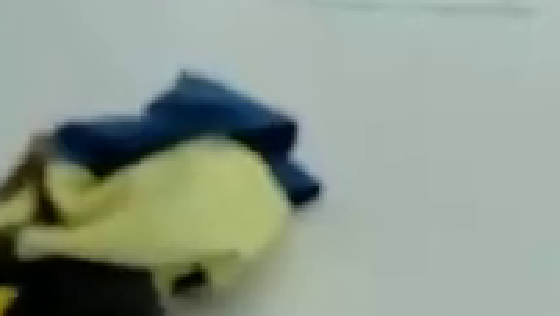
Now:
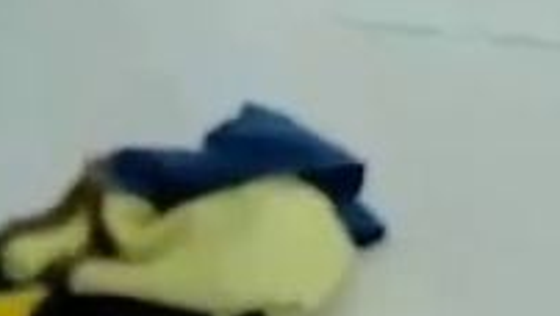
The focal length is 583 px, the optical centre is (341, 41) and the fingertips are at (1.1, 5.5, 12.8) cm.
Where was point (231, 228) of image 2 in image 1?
[167, 189]
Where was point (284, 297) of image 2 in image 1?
[220, 250]
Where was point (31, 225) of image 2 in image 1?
out of view
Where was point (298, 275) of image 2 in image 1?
[232, 230]
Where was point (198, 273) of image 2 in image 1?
[136, 231]
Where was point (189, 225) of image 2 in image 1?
[128, 189]
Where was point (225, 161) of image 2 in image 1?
[160, 126]
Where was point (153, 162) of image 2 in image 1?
[95, 133]
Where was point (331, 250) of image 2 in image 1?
[265, 206]
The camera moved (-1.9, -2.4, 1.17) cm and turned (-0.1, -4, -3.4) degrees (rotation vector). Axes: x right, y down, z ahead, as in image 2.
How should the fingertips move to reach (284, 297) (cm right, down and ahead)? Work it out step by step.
Same point in image 1: (220, 250)
Lens distortion: too large to triangulate
Estimated depth: about 25.9 cm
Right of the camera: about -2.7 cm
Down from the camera: about 12.3 cm
From the fingertips = (right, down, depth) - fingertips = (-2.7, 12.3, 25.9) - (1.1, 5.5, 12.8) = (-3.8, 6.8, 13.1) cm
Is that point where the fingertips would close? no
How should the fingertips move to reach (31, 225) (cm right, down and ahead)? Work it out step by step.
Same point in image 1: out of view, so can't triangulate
Estimated depth: about 28.1 cm
Right of the camera: about -17.3 cm
Down from the camera: about 10.3 cm
From the fingertips = (right, down, depth) - fingertips = (-17.3, 10.3, 28.1) - (1.1, 5.5, 12.8) = (-18.4, 4.8, 15.3) cm
Is that point where the fingertips would close? no
